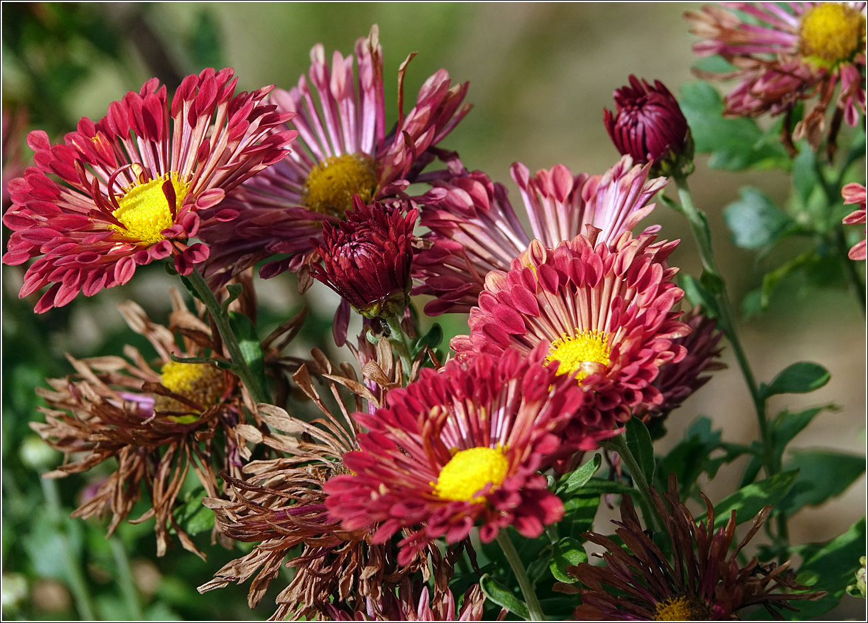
Is the dark red flower bud located at 369,258 small enough across to fit a 2 inches opening? (yes/no)
Answer:
yes
What's the grasp width for the green stem located at 226,336 in inches?
Answer:
0.1
Measure the chrysanthemum flower located at 459,453 for me, longest side. In inches, please.
Answer:
1.9
From where this photo was taken, how far away is the green stem located at 226,336 in inches?
Answer:
10.0
In this picture, how far from the camera is the yellow disc floret located at 148,209 in inches?
Answer:
9.8
